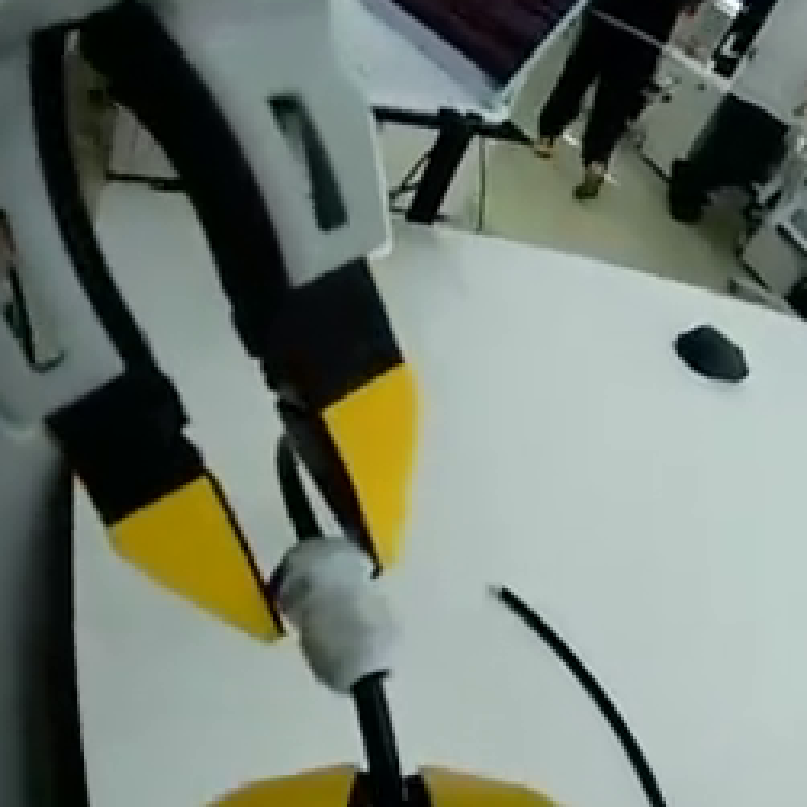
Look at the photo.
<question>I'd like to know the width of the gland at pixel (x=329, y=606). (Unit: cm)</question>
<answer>1.9 cm.</answer>
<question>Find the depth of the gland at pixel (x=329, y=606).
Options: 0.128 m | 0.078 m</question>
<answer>0.128 m</answer>
